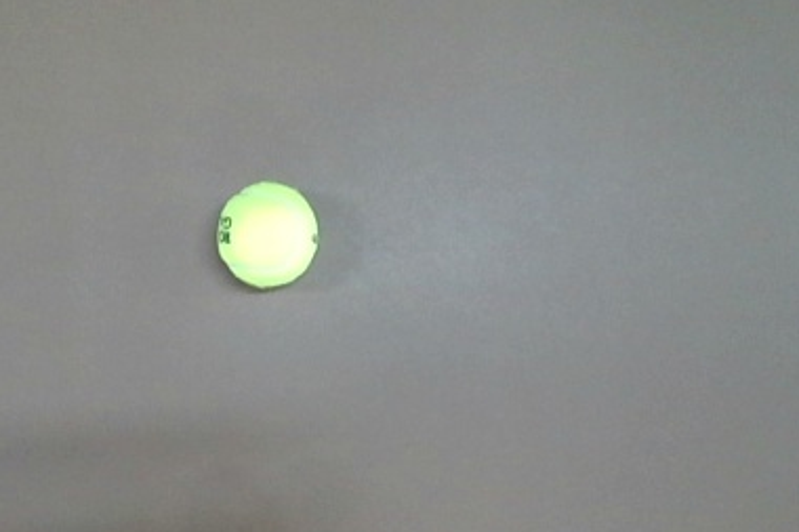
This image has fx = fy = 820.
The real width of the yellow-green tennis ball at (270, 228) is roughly 6.4 centimetres.
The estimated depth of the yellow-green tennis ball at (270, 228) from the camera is 51.6 centimetres.
